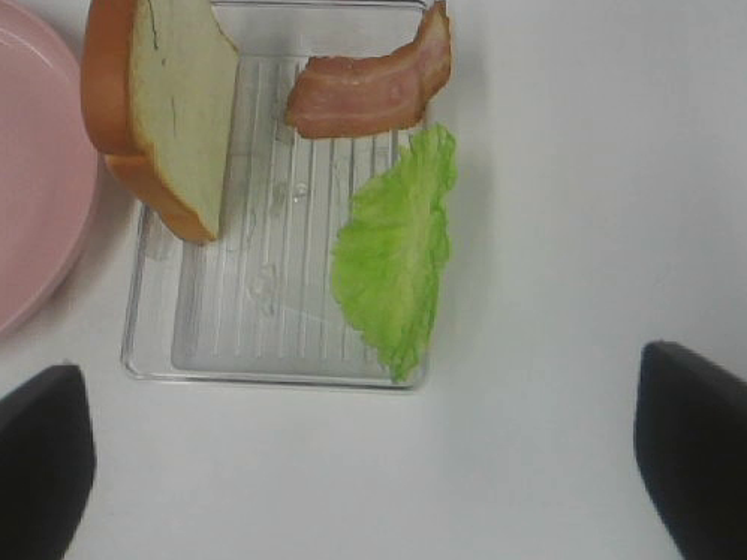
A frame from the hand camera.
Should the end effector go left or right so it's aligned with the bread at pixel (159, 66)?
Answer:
Left.
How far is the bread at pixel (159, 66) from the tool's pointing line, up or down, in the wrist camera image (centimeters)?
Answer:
2.1 cm up.
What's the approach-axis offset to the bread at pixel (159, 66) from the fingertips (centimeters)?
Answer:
Roughly 19.4 cm.
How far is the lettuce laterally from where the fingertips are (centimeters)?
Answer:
2.3 cm right.
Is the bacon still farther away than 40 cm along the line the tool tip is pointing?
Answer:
No.
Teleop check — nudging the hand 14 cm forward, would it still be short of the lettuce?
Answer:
Yes.
